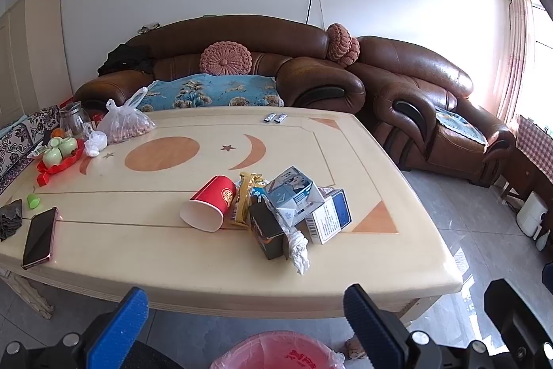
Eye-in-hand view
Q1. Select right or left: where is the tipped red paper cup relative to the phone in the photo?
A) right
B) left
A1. A

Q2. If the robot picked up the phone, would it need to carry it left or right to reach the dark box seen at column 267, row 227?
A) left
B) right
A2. B

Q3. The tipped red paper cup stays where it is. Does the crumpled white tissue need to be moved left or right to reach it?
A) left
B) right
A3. A

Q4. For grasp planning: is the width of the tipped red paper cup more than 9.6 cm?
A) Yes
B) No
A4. B

